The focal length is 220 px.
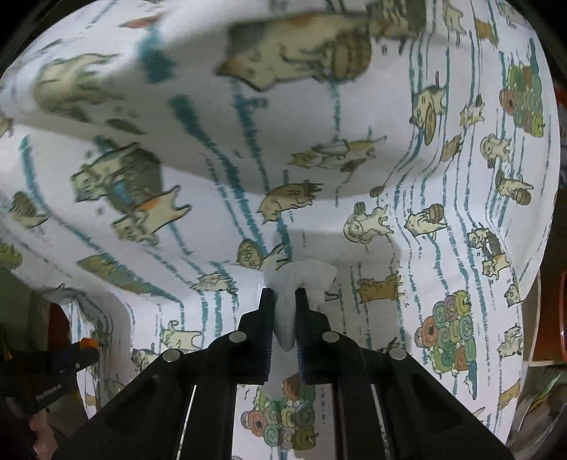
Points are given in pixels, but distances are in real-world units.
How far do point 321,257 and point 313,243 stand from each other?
13mm

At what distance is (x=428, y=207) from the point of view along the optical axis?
6.69 inches

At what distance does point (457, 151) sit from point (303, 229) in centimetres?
15.7

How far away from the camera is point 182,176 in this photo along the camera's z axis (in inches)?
3.98

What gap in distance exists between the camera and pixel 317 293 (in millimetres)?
137

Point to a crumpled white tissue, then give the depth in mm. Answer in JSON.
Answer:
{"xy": [301, 278], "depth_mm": 138}

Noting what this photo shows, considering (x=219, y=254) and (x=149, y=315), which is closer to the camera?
(x=219, y=254)

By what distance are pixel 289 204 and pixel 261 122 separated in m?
0.083

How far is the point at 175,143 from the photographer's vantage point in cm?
7.1

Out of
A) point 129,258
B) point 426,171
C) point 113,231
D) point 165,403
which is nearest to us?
point 165,403

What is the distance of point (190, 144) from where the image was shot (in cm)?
7.2

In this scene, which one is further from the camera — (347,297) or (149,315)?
(149,315)

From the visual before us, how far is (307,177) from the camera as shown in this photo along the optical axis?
12.0 cm

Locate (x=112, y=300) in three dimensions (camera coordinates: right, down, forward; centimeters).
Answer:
(-20.5, 7.5, 19.3)

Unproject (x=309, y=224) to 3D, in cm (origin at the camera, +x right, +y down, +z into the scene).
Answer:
(1.9, -1.0, 15.8)

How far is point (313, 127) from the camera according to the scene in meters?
0.070

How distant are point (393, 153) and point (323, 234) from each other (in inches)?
3.26

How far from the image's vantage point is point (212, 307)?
195 mm
